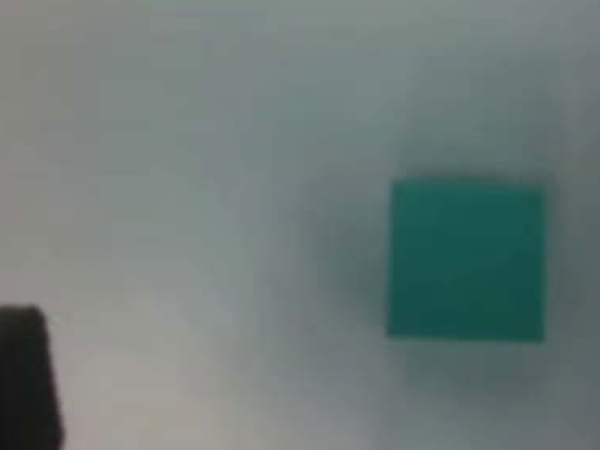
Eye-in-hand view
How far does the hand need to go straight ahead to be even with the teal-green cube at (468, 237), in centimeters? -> 11
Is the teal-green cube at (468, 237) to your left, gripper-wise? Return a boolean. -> False
